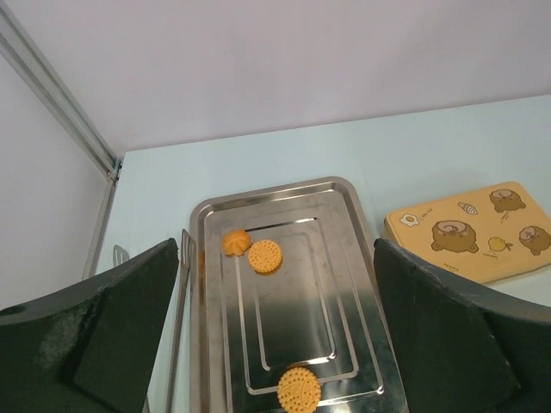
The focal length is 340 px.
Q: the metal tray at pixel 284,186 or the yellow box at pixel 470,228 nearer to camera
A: the yellow box
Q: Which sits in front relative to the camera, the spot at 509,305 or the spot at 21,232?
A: the spot at 509,305
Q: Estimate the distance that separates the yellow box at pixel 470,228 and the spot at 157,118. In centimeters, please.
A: 51.7 centimetres
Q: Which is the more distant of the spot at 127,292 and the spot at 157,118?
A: the spot at 157,118
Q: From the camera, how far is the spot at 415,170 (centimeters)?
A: 53.6 centimetres
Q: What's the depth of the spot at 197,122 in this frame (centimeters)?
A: 60.6 centimetres
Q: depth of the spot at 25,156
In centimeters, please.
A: 45.5 centimetres
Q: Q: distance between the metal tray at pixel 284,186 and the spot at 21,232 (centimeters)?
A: 36.5 centimetres
